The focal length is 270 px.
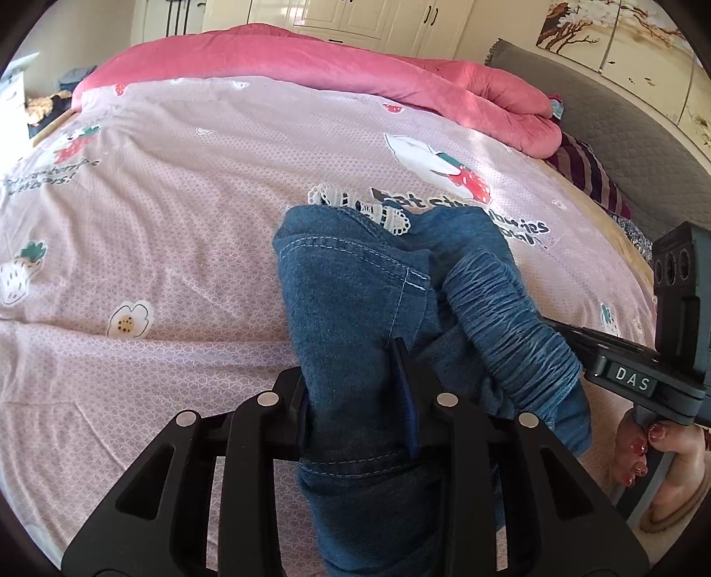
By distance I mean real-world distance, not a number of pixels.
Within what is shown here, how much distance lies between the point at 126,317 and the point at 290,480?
0.127 m

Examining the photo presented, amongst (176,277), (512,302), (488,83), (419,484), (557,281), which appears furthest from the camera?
(488,83)

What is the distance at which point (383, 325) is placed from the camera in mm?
109

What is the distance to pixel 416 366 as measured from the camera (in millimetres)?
92

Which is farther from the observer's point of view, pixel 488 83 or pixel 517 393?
pixel 488 83

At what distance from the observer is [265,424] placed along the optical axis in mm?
67

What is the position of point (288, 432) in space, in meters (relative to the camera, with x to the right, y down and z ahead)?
(-0.019, 0.042, 0.067)

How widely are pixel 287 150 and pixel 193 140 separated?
0.115 meters

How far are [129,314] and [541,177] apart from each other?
2.308 feet

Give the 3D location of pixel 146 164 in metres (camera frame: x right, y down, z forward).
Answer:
(-0.210, -0.120, 0.197)

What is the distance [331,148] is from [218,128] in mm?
146

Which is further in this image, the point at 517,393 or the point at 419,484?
the point at 517,393

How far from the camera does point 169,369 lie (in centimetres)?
11.2

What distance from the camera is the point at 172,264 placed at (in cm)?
14.9

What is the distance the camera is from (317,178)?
23.8cm

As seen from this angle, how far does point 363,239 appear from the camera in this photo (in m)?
0.132

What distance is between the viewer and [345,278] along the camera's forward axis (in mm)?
114

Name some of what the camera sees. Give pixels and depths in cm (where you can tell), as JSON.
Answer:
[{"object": "grey headboard", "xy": [631, 133]}, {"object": "rolled pink duvet", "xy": [356, 67], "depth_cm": 44.4}, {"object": "pink bedsheet", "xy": [178, 213], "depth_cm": 17.3}, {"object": "blue denim pants", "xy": [351, 311], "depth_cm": 10.7}]
